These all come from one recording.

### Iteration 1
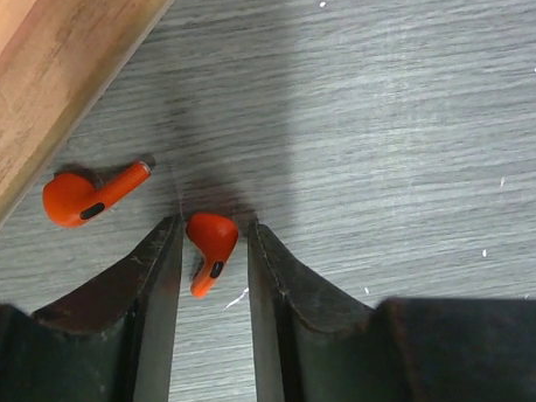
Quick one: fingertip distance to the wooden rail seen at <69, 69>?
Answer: Approx. 8.3 cm

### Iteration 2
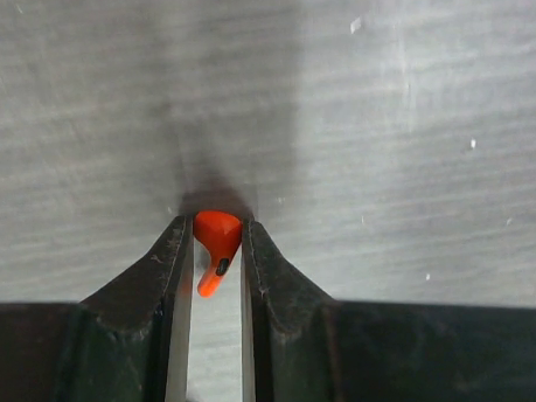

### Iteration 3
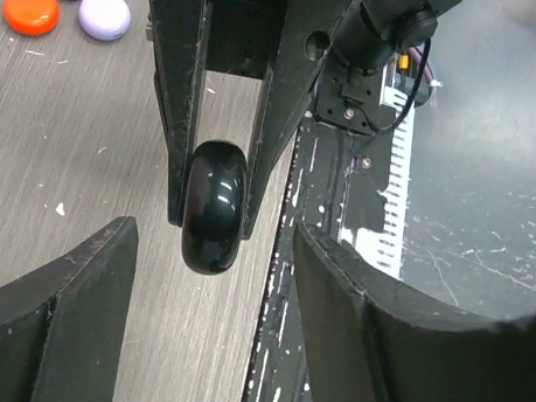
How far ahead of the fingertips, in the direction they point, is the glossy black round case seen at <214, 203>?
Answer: Approx. 1.1 cm

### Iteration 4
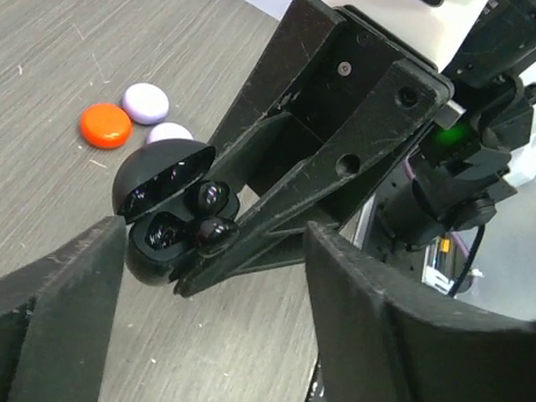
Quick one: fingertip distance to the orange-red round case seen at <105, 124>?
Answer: Approx. 32.0 cm
